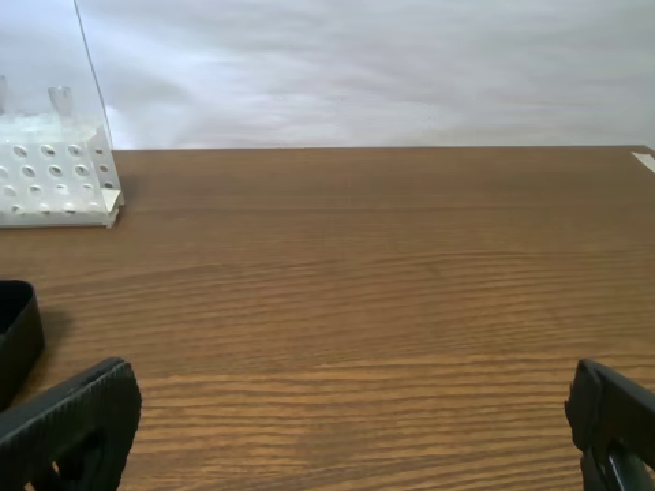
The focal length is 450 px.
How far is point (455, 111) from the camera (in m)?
0.62
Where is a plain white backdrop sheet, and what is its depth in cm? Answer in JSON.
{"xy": [227, 72], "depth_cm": 54.9}
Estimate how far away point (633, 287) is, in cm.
40.3
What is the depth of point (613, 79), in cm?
63.0
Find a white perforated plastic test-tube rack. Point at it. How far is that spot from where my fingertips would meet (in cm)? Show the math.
Where the fingertips would meet: at (355, 382), depth ≈ 9.8 cm
White perforated plastic test-tube rack: at (18, 171), depth ≈ 39.4 cm
Forward = object depth − fingertip depth = 39.4 − 9.8 = 29.6 cm
Right of the fingertips ≈ -29.9 cm
Down from the fingertips ≈ -9.9 cm
Straight-line distance = √(forward² + right² + down²) = √(29.6² + (-29.9)² + (-9.9)²) = 43.2 cm
